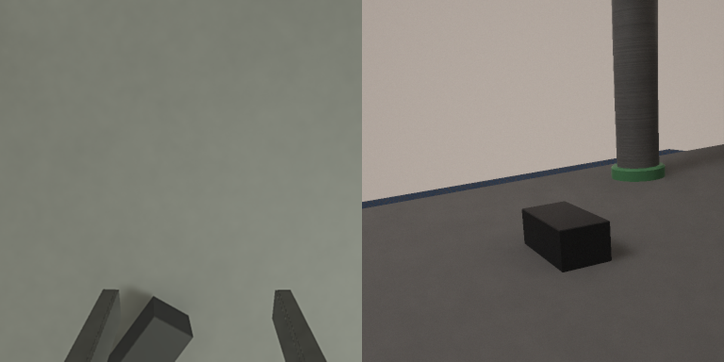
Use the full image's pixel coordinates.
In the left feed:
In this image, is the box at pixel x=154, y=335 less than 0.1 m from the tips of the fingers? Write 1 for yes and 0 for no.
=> 0
